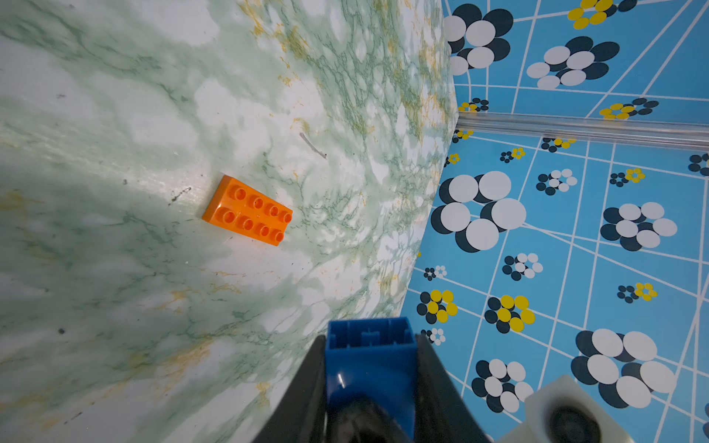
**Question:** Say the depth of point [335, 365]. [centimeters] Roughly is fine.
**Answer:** About 9cm

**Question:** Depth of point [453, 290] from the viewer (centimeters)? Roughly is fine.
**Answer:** About 65cm

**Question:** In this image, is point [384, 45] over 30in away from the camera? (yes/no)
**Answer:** No

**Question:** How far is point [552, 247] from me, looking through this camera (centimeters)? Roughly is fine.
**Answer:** About 59cm

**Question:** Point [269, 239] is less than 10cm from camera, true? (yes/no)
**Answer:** No

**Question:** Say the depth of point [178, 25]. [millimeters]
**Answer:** About 133mm

